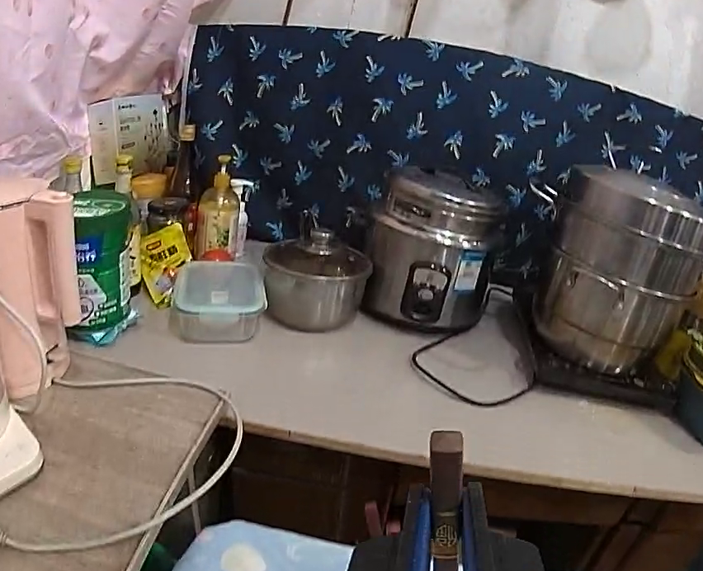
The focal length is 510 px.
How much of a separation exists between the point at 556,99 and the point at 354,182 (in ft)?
1.54

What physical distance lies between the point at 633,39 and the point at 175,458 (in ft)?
4.06

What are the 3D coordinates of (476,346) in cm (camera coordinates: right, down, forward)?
(22.5, 10.8, 89.0)

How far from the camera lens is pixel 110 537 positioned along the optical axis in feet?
1.24

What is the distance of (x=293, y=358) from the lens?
769mm

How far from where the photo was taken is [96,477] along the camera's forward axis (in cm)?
44.9

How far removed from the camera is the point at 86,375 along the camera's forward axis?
23.60 inches

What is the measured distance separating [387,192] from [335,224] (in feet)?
1.01

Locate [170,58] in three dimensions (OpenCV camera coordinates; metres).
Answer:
(-0.402, -0.492, 0.966)

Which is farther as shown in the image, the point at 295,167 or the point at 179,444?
the point at 295,167

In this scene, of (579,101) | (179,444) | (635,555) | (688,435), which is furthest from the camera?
(579,101)

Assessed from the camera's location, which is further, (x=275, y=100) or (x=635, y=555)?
(x=275, y=100)

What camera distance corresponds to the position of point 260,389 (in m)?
0.68

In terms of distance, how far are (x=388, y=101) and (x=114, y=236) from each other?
0.62m

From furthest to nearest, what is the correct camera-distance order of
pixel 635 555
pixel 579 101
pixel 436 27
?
1. pixel 436 27
2. pixel 579 101
3. pixel 635 555

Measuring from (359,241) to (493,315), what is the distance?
343 millimetres

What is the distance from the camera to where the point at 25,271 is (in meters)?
0.50

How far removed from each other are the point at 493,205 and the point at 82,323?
2.283ft

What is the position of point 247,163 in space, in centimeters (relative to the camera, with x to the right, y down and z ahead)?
(-24.9, -28.7, 115.4)

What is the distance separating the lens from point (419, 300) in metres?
0.86

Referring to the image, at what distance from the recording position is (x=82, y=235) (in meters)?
0.64

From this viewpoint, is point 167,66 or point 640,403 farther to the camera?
point 167,66

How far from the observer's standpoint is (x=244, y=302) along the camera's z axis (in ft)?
2.52
